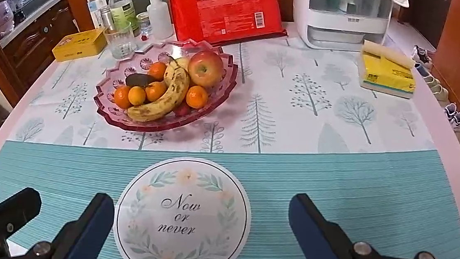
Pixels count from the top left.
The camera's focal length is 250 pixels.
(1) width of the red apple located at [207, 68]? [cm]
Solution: About 6.4 centimetres.
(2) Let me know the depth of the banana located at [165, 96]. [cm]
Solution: Close to 43.6 centimetres.
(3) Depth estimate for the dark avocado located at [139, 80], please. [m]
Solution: It's about 0.485 metres away.
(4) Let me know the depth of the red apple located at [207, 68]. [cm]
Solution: It's roughly 44.5 centimetres from the lens.
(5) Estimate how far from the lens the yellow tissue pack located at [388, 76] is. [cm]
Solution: Estimated at 42.4 centimetres.
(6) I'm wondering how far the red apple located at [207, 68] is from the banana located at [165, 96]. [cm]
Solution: roughly 9.0 centimetres
